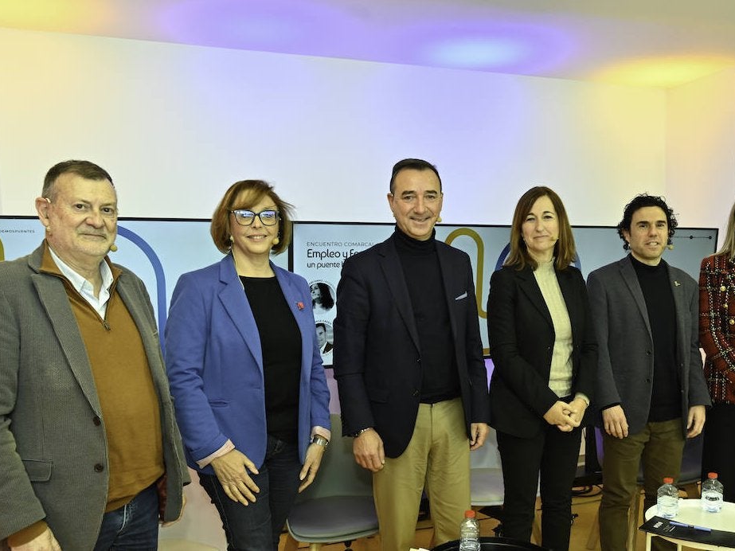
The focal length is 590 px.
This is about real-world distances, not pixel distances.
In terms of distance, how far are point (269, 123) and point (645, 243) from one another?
7.27 feet

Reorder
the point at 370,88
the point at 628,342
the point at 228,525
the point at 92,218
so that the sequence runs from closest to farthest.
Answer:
the point at 92,218, the point at 228,525, the point at 628,342, the point at 370,88

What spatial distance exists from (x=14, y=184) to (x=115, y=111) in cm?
65

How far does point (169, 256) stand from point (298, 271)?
2.12ft

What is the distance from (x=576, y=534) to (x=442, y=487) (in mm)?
1556

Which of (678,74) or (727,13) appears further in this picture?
(678,74)

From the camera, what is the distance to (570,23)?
120 inches

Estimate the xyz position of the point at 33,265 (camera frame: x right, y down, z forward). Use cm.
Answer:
(-82, -2, 149)

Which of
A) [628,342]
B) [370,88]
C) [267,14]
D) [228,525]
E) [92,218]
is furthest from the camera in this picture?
[370,88]

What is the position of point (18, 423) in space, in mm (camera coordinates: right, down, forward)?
(-818, 349, 1429)

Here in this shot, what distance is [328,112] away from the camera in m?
3.69

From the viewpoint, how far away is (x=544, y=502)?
237 cm

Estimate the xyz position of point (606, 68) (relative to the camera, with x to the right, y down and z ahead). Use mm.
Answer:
(1579, -1365, 3865)

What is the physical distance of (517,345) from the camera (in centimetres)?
233

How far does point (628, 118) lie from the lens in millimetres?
4310

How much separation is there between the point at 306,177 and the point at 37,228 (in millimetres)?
1500

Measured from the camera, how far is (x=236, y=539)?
1915 mm

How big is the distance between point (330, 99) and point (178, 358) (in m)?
2.32

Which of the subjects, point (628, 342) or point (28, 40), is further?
point (28, 40)

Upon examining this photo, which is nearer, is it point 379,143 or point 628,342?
point 628,342

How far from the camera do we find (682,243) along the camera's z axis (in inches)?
146

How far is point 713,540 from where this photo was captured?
78.9 inches

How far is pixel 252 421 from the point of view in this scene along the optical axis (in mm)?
1862
